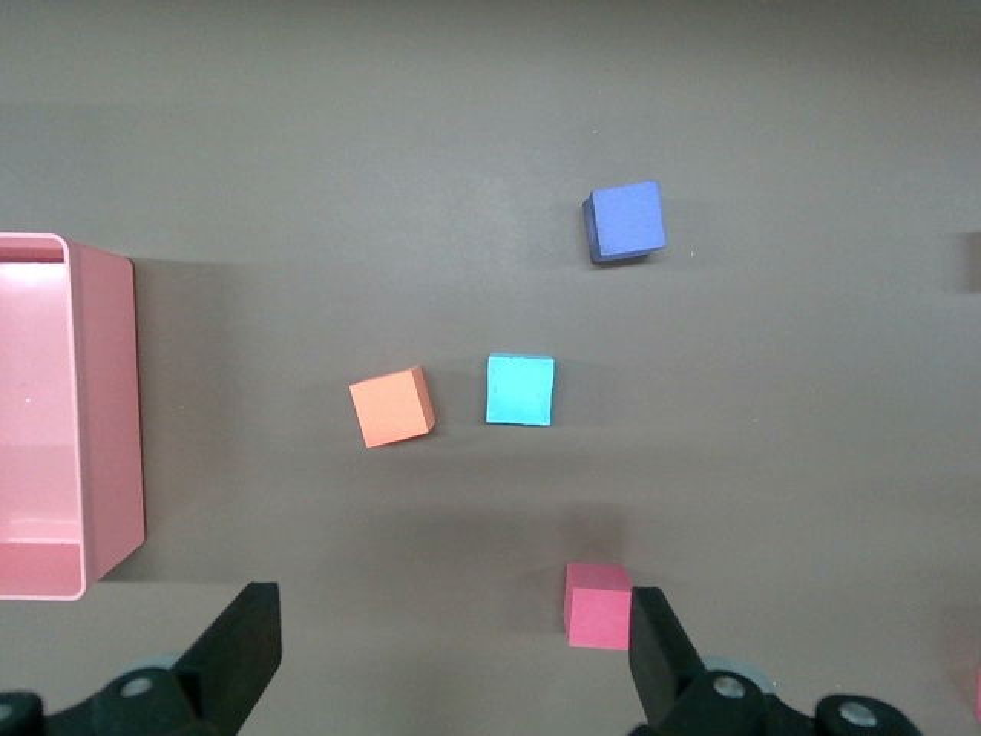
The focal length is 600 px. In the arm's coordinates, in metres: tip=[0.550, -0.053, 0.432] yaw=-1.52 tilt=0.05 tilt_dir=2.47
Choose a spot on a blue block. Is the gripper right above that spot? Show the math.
Blue block: pixel (518, 379)
Where the gripper would land: (497, 392)
Offset right in the picture ~ 0.020 m
Offset up in the picture ~ 0.011 m
Picture right, in the arm's axes = (cos(yaw), sin(yaw)) = (cos(-1.52), sin(-1.52)) = (0.051, -0.999)
Picture up, in the arm's axes = (-sin(yaw), cos(yaw)) = (0.999, 0.051)
Move = offset right * picture right + offset up * picture up = 0.020 * (0.051, -0.999) + 0.011 * (0.999, 0.051) = (0.012, -0.019) m
Target = tip + move = (0.550, -0.053) + (0.012, -0.019) = (0.562, -0.072) m
Distance to move = sqrt(0.012**2 + (-0.019)**2) = 0.022 m
Lined up (within 0.02 m)? 0.022 >= 0.02, so no
